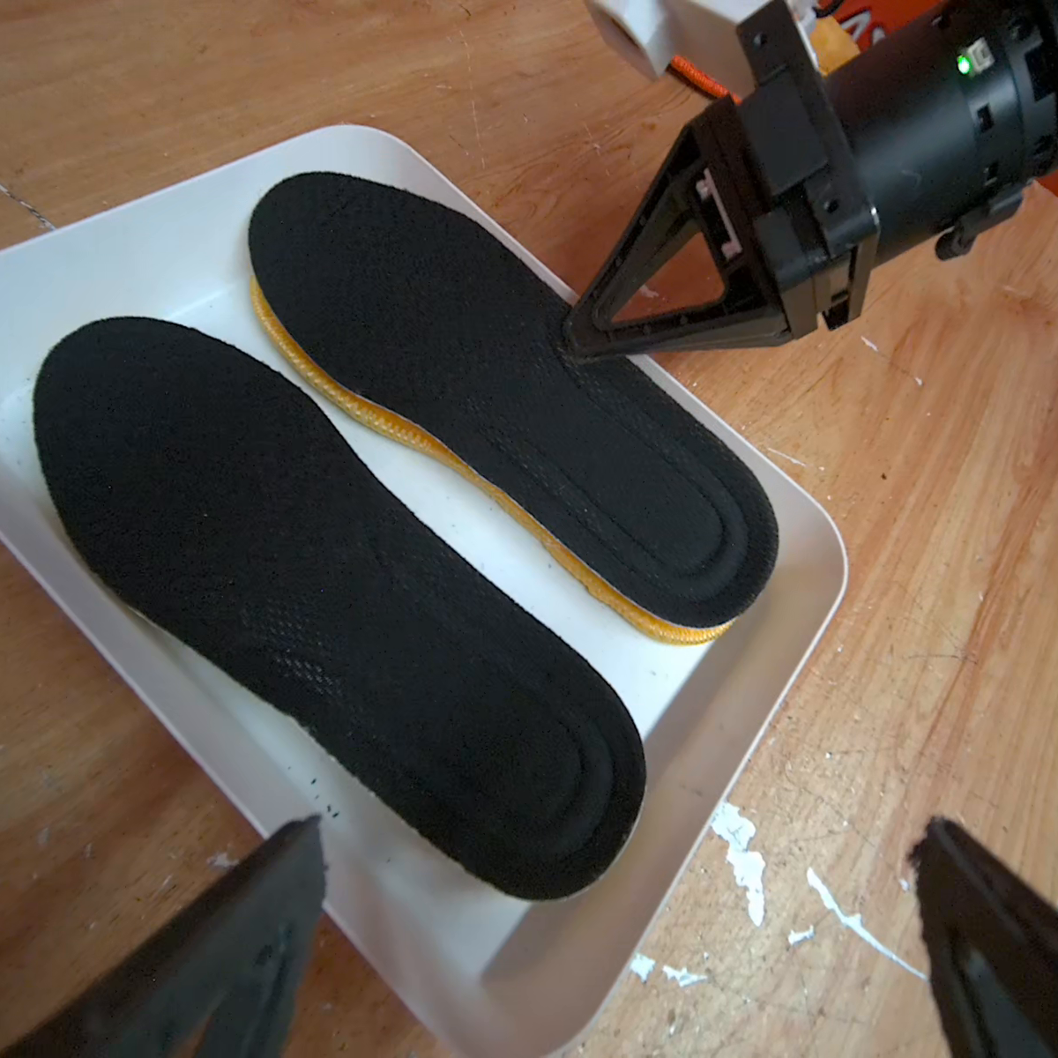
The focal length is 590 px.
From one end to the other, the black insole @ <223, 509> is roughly 23.3 cm.
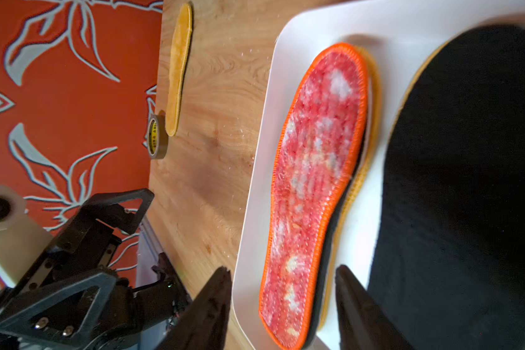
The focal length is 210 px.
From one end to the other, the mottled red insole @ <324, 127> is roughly 24.3 cm.
